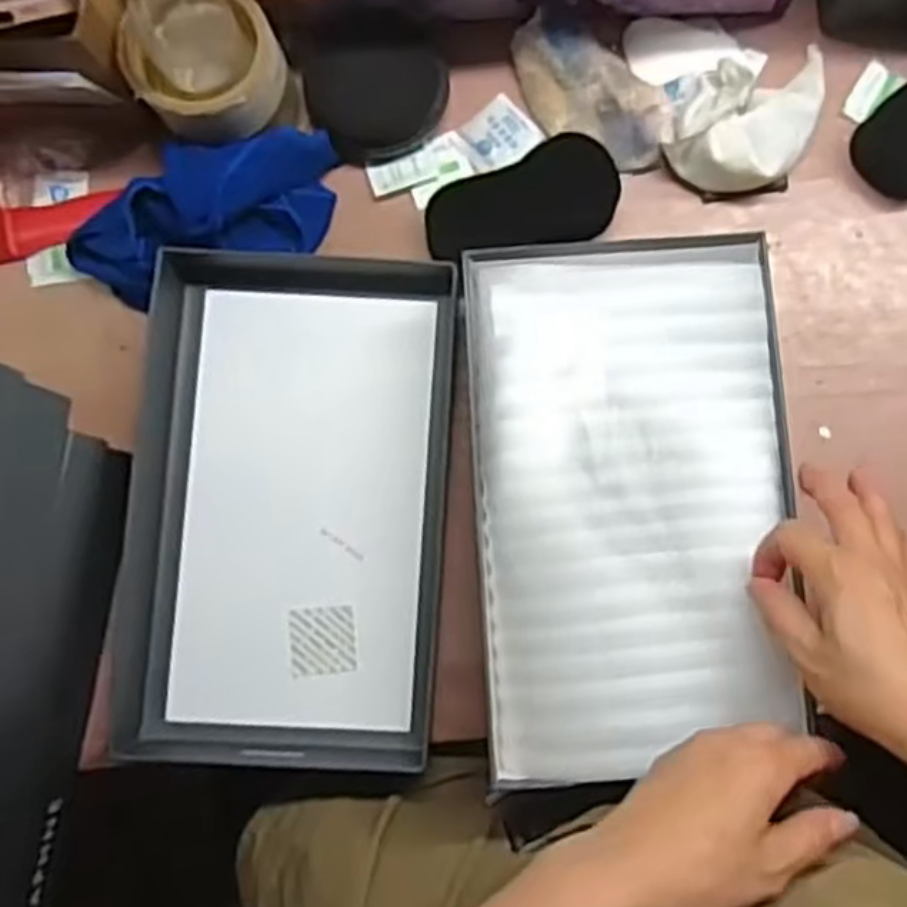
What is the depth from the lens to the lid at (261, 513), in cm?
60.4
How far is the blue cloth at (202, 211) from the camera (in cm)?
61.0
